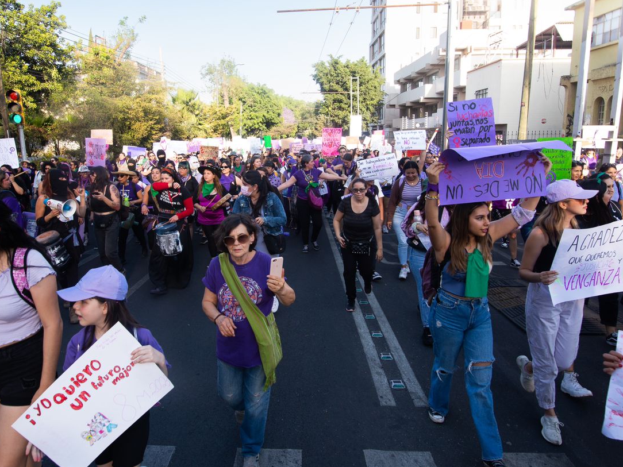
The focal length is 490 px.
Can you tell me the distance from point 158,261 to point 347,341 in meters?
3.36

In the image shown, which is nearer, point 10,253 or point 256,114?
point 10,253

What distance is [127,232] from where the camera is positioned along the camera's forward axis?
9.03m

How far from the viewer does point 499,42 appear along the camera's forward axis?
37612 mm

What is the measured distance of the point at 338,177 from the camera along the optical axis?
10574 millimetres

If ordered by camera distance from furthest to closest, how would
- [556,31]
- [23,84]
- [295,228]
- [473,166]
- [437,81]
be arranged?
[437,81]
[556,31]
[23,84]
[295,228]
[473,166]

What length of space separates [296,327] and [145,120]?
28.5m

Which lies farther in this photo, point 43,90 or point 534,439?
point 43,90

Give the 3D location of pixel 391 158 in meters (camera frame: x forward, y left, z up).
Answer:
(9.51, -1.53, 1.46)

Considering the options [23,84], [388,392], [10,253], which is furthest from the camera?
[23,84]

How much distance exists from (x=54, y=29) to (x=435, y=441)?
106ft

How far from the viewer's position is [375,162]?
9.59 m

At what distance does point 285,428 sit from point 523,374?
2165 millimetres

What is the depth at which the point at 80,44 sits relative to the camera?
95.3 feet

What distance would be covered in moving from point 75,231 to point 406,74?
48919 millimetres

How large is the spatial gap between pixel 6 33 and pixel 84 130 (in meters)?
6.45

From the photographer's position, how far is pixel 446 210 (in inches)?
171

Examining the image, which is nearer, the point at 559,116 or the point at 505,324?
the point at 505,324

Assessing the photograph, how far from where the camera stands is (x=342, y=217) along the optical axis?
620cm

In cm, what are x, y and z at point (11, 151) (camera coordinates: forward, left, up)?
(1072, 688, 189)

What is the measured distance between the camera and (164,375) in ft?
8.27

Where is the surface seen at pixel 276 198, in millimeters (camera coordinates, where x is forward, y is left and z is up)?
(6474, 480, 469)

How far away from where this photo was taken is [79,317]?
2452mm
